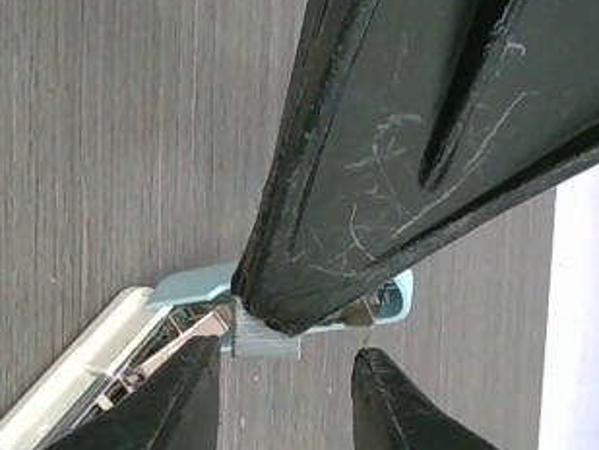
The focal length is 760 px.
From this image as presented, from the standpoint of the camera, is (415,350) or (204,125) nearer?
(204,125)

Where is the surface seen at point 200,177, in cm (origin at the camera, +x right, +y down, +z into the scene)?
(-4.3, -2.0, 33.2)

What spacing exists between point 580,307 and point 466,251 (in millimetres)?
172

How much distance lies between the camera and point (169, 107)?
320mm

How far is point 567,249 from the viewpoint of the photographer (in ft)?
2.014

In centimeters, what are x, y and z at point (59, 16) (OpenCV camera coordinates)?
(-8.8, -7.6, 28.1)

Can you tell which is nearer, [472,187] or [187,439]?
[187,439]

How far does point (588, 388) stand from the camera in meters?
0.607

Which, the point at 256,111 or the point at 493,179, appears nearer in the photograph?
the point at 493,179

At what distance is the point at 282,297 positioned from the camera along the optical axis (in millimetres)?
129

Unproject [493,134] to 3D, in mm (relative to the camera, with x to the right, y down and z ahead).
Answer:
(32, -15, 125)

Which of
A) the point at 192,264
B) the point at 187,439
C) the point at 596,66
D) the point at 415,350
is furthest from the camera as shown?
the point at 415,350

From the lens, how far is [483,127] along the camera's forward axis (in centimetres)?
12.4

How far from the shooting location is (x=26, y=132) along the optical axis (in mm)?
272

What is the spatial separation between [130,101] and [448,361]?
11.18 inches

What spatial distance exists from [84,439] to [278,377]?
11.21 inches

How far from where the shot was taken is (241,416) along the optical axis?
1.163 feet

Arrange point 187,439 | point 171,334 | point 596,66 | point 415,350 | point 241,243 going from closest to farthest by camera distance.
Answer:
point 187,439
point 596,66
point 171,334
point 241,243
point 415,350

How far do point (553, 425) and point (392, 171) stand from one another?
55.2 cm

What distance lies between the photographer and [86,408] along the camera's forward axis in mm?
264

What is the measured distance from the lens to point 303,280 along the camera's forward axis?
5.04 inches

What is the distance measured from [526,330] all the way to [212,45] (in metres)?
0.352
